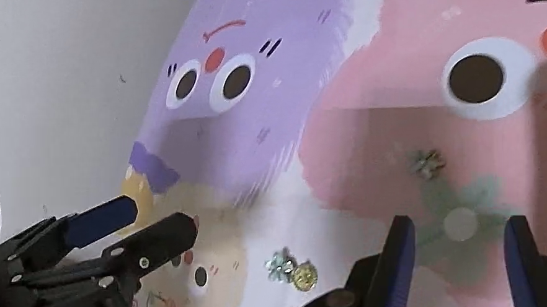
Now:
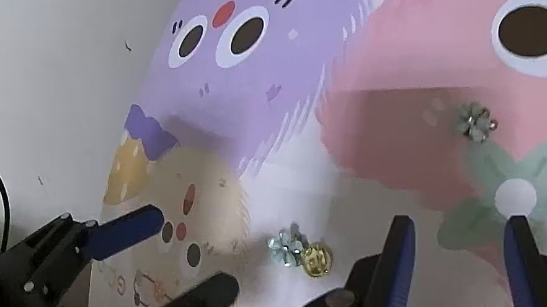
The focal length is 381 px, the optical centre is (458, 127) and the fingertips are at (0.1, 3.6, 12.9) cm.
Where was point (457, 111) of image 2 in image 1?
[412, 153]
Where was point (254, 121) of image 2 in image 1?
[247, 161]
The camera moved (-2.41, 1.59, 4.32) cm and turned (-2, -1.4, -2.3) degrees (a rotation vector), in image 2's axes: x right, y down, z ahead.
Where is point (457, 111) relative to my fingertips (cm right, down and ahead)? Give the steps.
In image 1: (412, 153)
Lens distortion: small
Without the rotation = (412, 153) rotated by (2, 1.4, 2.3) degrees = (421, 138)
Parallax in x = 421 - 457 = -36 px
Pixels from centre = 421 - 458 = -37 px
Depth = (focal length · move right - pixels from centre · move ahead) / parallax = (381 · (-2.41) - (-37) · 4.32) / (-36) = (-918.21 - (-159.84)) / (-36) = -758.37 / (-36) = 21.1 cm
Right of the camera = (x - centre x) · depth / focal length = (457 - 458) · 21.1 / 381 = -0.1 cm
Down from the camera = (y - centre y) · depth / focal length = (111 - 127) · 21.1 / 381 = -0.9 cm
From the fingertips = (right, down, depth) - fingertips = (-0.1, -0.9, 21.1) - (0.1, 3.6, 12.9) = (-0.2, -4.5, 8.2) cm
Between the fingers? no
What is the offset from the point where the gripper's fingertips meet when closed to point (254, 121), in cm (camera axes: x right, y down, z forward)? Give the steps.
In image 1: (247, 161)
Lens distortion: too large to triangulate
Depth ≈ 25.5 cm
Right of the camera ≈ -15.2 cm
Down from the camera ≈ -0.5 cm
From the fingertips = (right, down, depth) - fingertips = (-15.2, -0.5, 25.5) - (0.1, 3.6, 12.9) = (-15.3, -4.1, 12.6) cm
Between the fingers? no
